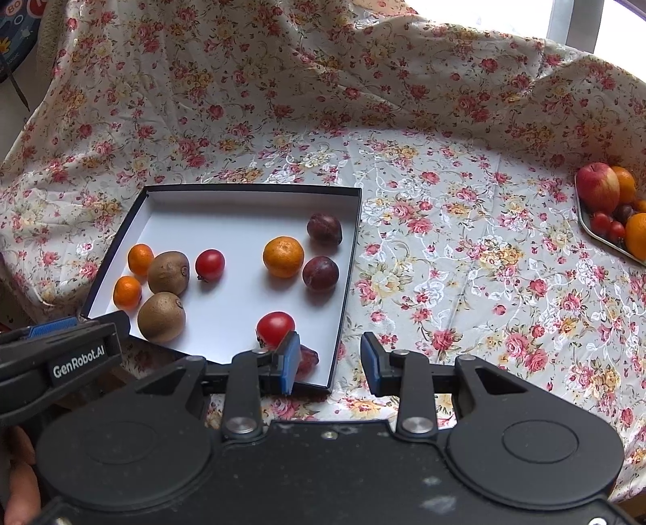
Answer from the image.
Input: distance camera the spot at x=146, y=290
Round it.
Output: About 13 in.
Input: Is the spot at x=387, y=413 nearer to the camera than the spot at x=515, y=161, or the other way round?
Output: The spot at x=387, y=413.
Input: Estimate the true distance between the spot at x=387, y=413 and the spot at x=377, y=23. Round it.
Output: About 20 in.
Input: i need the depth for the spot at x=397, y=271
Round it.
Output: About 12 in.
Input: I'd like the distance from the camera to the spot at x=377, y=23. Round it.
Output: About 13 in.
Input: In this picture, how far from the camera is the spot at x=292, y=13? Round it.
Output: About 13 in.
Input: Checking: how far is the spot at x=574, y=160 from my camera right now? Round it.
Output: About 14 in.
Input: How far apart, point to point, are the spot at x=292, y=13 and the spot at x=397, y=271? Round it.
Output: About 16 in.
